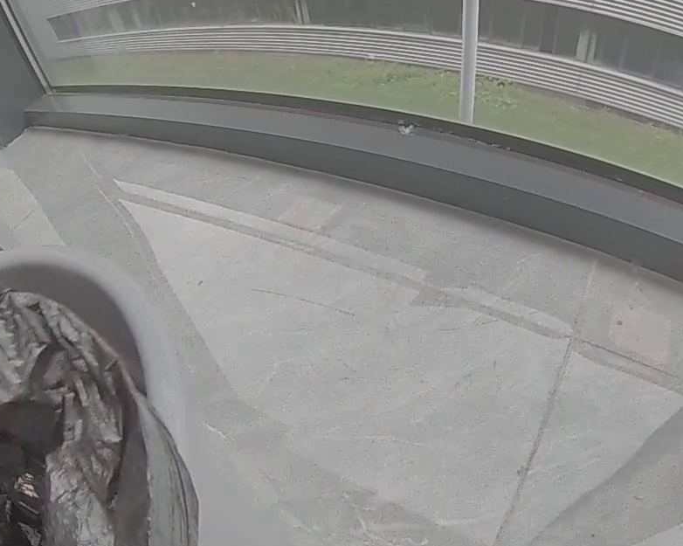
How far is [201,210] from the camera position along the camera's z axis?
0.589 meters

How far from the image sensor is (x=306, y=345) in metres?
0.417

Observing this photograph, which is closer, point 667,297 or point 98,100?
point 667,297

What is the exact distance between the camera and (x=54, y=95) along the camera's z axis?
925 mm

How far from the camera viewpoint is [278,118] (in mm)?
632

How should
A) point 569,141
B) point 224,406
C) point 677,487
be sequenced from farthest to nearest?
point 569,141, point 224,406, point 677,487

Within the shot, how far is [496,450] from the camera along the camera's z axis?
1.060ft

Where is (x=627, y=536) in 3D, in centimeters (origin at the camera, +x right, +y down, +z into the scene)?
(21.1, 18.5, 25.9)

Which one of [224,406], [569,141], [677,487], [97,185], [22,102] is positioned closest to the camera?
[677,487]

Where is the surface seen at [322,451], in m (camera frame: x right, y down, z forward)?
(-0.016, 0.141, 0.344)

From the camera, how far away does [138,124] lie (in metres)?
0.738

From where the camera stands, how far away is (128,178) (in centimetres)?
68.2

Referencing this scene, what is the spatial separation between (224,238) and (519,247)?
335 millimetres

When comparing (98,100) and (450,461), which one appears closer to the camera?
(450,461)

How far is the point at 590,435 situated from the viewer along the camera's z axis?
319mm

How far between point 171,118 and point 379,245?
1.394 ft

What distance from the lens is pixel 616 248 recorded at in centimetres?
43.6

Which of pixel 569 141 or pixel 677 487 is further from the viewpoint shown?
pixel 569 141

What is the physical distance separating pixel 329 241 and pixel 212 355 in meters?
0.180

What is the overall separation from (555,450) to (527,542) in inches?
3.04

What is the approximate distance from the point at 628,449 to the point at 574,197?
0.260 meters

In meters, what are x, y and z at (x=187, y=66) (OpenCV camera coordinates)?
(-0.248, -0.340, 0.710)

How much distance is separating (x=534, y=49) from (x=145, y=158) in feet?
1.919
